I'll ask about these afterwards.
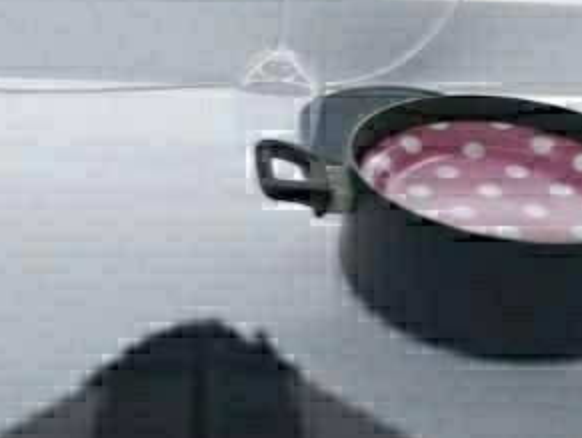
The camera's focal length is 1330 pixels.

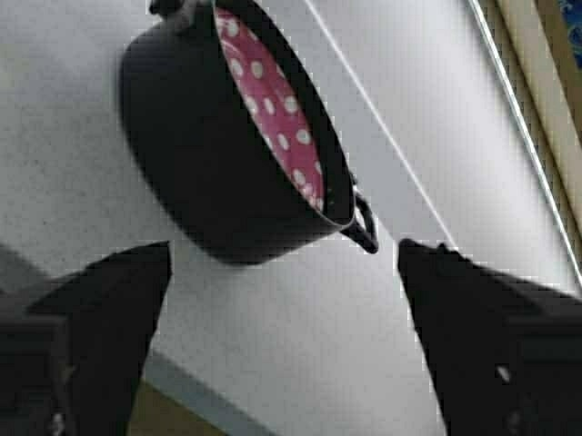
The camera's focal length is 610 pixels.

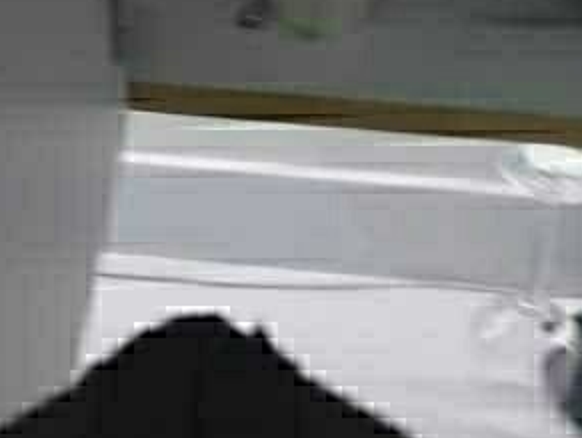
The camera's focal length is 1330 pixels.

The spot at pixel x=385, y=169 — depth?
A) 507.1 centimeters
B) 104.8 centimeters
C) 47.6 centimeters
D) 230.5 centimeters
B
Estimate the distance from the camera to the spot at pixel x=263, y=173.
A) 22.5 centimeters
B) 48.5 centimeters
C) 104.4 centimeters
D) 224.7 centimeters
C
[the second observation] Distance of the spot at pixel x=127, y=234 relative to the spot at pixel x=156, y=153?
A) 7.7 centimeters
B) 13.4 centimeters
A
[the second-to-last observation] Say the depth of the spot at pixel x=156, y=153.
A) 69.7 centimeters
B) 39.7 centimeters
B
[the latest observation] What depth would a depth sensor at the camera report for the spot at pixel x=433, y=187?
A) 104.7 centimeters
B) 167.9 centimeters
A
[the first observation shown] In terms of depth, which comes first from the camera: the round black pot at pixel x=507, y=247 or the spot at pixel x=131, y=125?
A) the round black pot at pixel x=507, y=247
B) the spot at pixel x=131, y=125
A
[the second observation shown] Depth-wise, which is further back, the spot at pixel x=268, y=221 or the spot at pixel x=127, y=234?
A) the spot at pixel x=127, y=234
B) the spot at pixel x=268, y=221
B
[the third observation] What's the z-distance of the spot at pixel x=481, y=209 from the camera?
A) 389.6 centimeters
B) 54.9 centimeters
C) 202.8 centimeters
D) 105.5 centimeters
D
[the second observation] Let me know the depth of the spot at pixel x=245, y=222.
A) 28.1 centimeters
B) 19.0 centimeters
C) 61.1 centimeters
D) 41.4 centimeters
D
